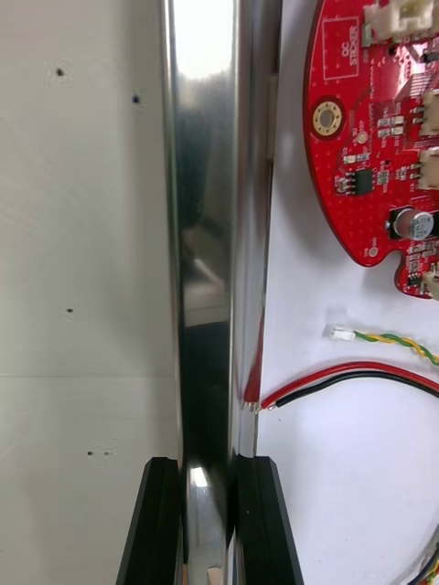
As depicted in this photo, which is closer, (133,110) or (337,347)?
(133,110)

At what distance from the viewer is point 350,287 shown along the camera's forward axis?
116 millimetres

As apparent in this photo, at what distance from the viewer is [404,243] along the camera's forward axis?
10.7 cm

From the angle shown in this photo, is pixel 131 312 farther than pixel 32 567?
No

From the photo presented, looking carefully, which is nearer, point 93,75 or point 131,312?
point 93,75

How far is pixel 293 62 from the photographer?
9.3 cm

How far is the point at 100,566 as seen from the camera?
6.42 inches

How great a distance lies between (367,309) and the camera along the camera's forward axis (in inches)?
4.69

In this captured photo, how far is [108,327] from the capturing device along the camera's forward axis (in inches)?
4.58

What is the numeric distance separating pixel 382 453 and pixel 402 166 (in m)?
0.112

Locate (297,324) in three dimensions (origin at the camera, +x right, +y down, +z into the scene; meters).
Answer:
(0.028, 0.011, 0.120)

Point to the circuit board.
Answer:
(376, 138)

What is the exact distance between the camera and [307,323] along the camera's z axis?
12.0 cm

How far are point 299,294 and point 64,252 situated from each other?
2.88 inches

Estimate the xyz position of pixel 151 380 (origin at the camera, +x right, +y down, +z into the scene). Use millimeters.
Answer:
(-21, 31, 125)

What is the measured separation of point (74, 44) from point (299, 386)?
0.399ft

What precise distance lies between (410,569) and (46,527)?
0.172 m

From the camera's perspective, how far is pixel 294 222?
4.21 inches
